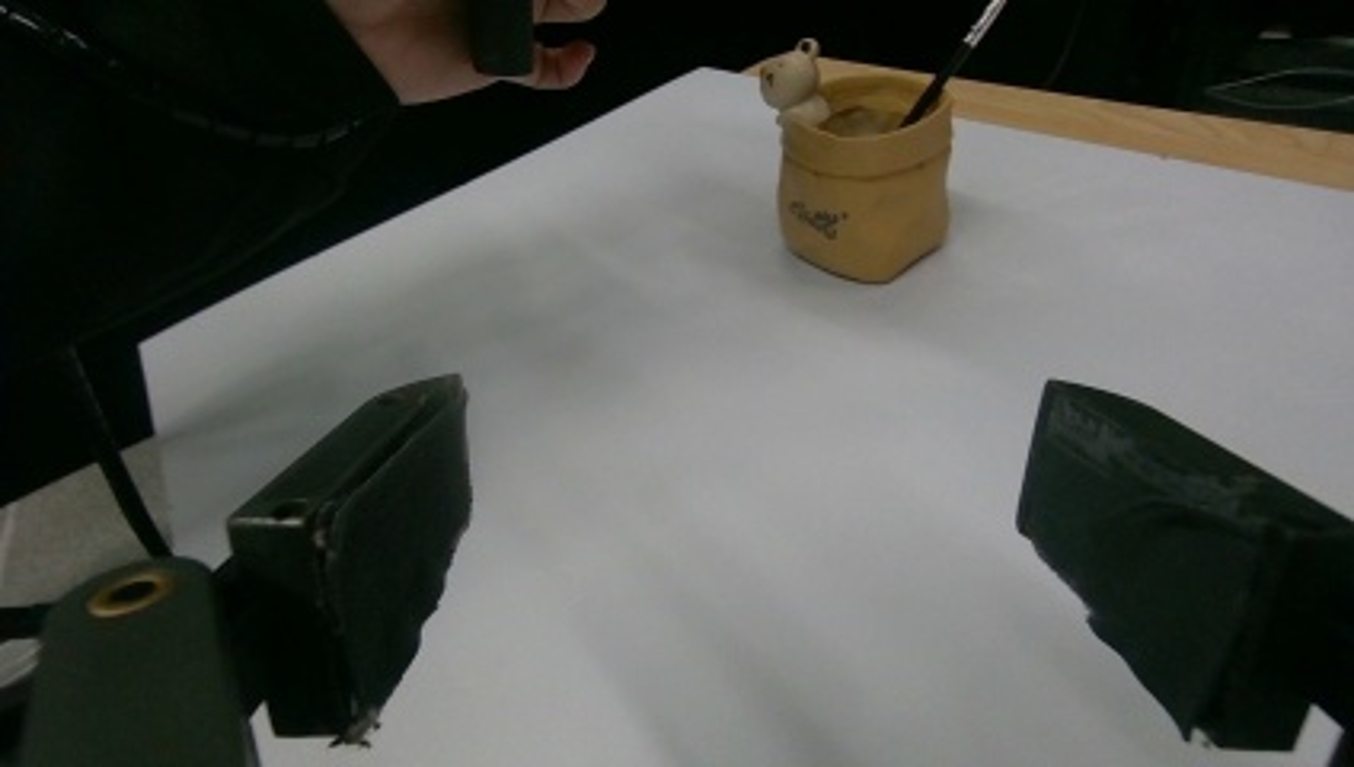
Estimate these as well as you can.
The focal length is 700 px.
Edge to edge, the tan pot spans 76mm.
